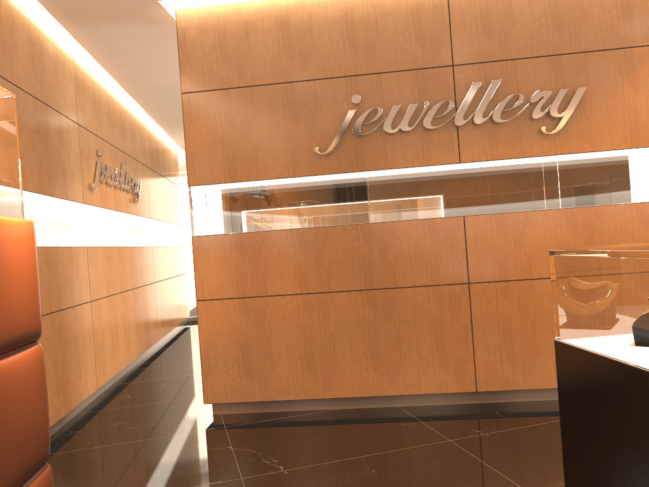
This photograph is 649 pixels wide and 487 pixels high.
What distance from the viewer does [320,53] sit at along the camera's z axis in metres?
4.39

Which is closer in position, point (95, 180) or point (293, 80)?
point (293, 80)

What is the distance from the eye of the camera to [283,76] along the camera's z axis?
14.5 feet

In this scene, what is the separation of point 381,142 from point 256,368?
2.02m

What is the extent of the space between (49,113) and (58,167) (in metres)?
0.44

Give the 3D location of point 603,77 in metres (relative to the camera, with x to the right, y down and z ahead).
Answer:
(2.07, -1.23, 4.18)

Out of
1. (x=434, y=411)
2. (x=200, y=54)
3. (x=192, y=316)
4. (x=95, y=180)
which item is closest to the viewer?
(x=434, y=411)

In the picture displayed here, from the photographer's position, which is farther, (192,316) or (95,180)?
(192,316)

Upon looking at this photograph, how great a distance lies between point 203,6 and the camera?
14.7 feet

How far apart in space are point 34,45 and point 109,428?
3042mm

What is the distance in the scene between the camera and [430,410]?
167 inches

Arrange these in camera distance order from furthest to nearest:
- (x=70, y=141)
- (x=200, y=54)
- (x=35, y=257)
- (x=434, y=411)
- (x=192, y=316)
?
(x=192, y=316) → (x=70, y=141) → (x=200, y=54) → (x=434, y=411) → (x=35, y=257)

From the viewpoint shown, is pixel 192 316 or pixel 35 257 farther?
pixel 192 316

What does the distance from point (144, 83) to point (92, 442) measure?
4.11 metres

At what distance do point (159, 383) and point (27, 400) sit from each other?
390cm

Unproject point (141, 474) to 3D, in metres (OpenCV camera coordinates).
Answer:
(-1.11, 1.40, 3.41)

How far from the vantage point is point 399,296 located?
14.2 feet

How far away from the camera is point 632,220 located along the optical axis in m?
4.16

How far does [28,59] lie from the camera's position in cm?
425

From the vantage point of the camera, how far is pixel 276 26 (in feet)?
14.5

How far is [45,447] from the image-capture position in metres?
2.20

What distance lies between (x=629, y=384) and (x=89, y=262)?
4.74 meters

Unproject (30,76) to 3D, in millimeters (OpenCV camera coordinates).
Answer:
(-2234, -1270, 4275)
